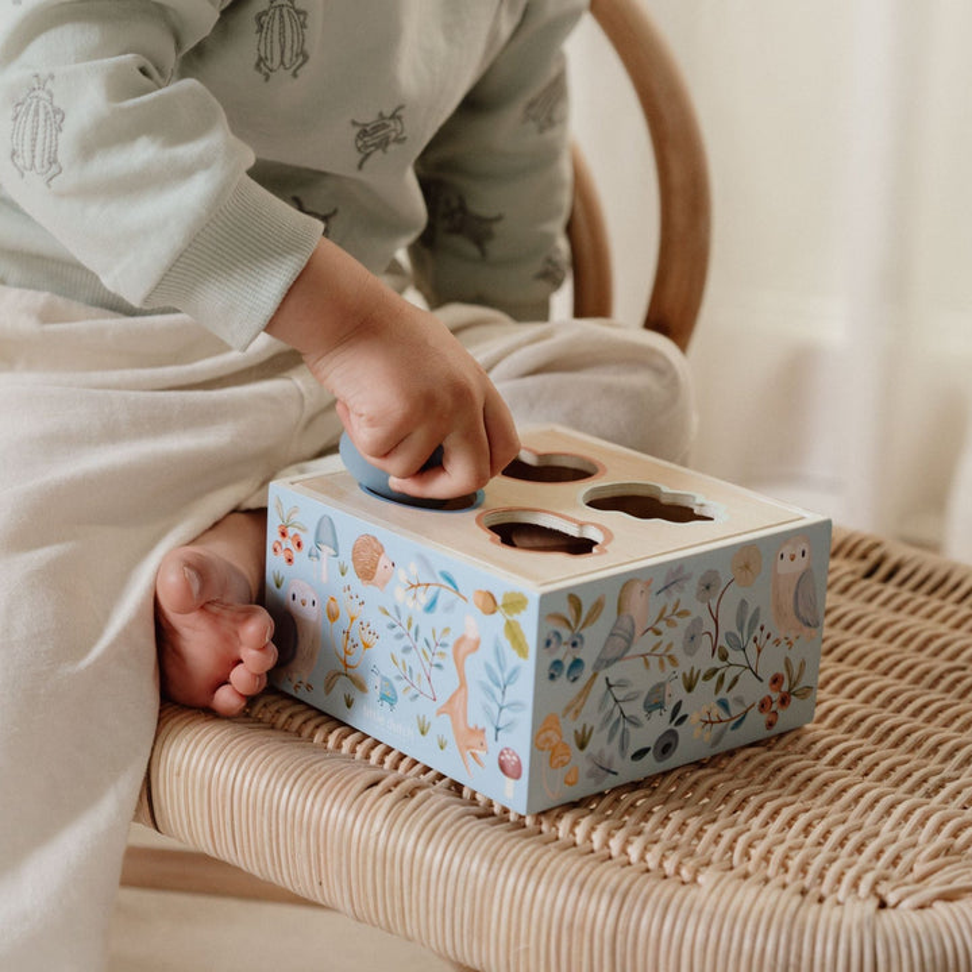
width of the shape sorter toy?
124 mm.
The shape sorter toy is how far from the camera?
692 mm.
